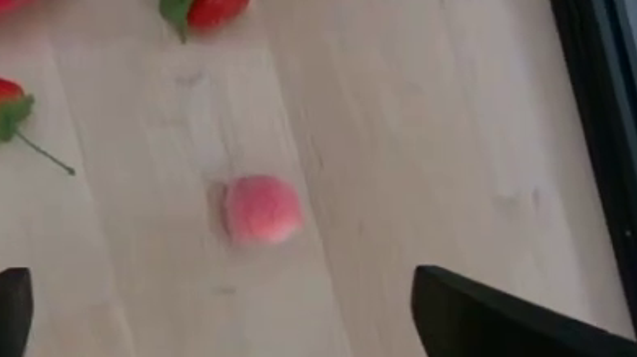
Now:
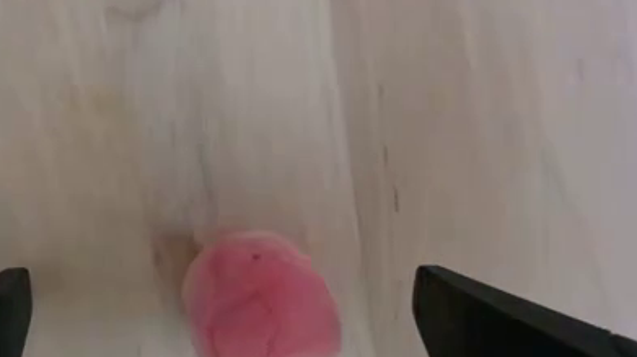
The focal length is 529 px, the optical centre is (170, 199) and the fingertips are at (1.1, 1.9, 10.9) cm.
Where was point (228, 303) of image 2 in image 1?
[250, 200]
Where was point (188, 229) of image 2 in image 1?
[221, 179]
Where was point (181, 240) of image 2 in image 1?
[219, 184]
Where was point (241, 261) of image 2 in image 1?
[253, 182]
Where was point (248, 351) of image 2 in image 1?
[262, 218]
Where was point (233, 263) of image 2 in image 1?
[249, 183]
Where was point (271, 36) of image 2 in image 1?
[252, 89]
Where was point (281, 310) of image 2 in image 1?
[274, 197]
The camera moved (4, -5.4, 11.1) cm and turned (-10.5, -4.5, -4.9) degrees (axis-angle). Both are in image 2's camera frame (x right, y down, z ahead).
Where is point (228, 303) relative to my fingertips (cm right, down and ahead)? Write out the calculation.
Match in image 1: (250, 200)
Lens distortion: small
Without the rotation = (250, 200) rotated by (10.5, 4.5, 4.9) degrees = (299, 110)
Parallax in y = 110 - 303 = -193 px
Pixels from centre = 110 - 199 = -89 px
Depth = (focal length * move down - pixels from centre * move ahead) / parallax = (529 * (-5.4) - (-89) * 11.1) / (-193) = (-2856.6 - (-987.9)) / (-193) = -1868.7 / (-193) = 9.7 cm
Right of the camera = (x - centre x) * depth / focal length = (228 - 170) * 9.7 / 529 = 1.1 cm
Down from the camera = (y - centre y) * depth / focal length = (303 - 199) * 9.7 / 529 = 1.9 cm
Offset = (right, down, depth) - fingertips = (1.1, 1.9, 9.7) - (1.1, 1.9, 10.9) = (0.0, 0.0, -1.2) cm
If I closed now, would that point be between the fingertips? yes
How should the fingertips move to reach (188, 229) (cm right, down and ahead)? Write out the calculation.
Match in image 1: (221, 179)
Lens distortion: small
Without the rotation = (221, 179) rotated by (10.5, 4.5, 4.9) degrees = (271, 86)
Parallax in y = 86 - 229 = -143 px
Pixels from centre = 86 - 199 = -113 px
Depth = (focal length * move down - pixels from centre * move ahead) / parallax = (529 * (-5.4) - (-113) * 11.1) / (-143) = (-2856.6 - (-1254.3)) / (-143) = -1602.3 / (-143) = 11.2 cm
Right of the camera = (x - centre x) * depth / focal length = (188 - 170) * 11.2 / 529 = 0.4 cm
Down from the camera = (y - centre y) * depth / focal length = (229 - 199) * 11.2 / 529 = 0.6 cm
Offset = (right, down, depth) - fingertips = (0.4, 0.6, 11.2) - (1.1, 1.9, 10.9) = (-0.7, -1.3, 0.3) cm
If I closed now, would that point be between the fingertips? maybe
